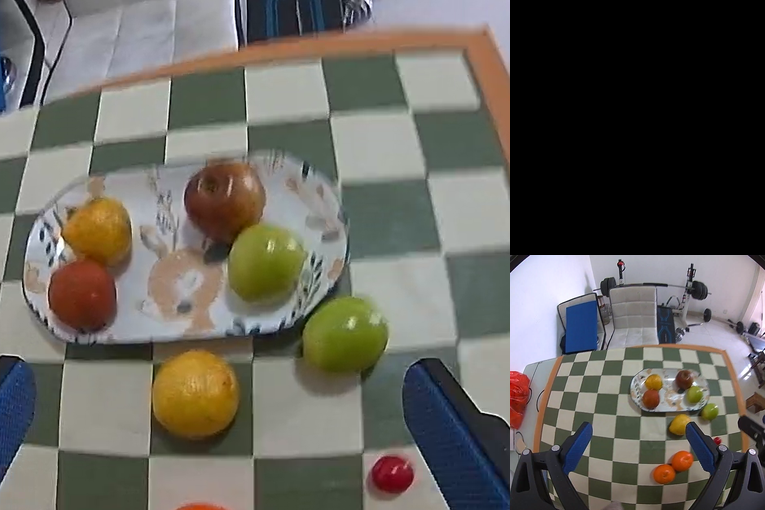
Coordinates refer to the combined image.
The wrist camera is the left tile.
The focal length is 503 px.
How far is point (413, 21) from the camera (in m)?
1.47
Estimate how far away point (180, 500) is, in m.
0.33
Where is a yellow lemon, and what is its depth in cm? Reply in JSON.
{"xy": [194, 393], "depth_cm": 32.0}
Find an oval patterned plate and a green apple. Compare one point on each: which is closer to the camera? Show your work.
Oval patterned plate: pixel (167, 295), depth ~ 40.5 cm
Green apple: pixel (345, 333), depth ~ 32.3 cm
Compare the depths: 32.3 < 40.5
Closer: green apple
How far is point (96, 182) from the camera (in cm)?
45.2
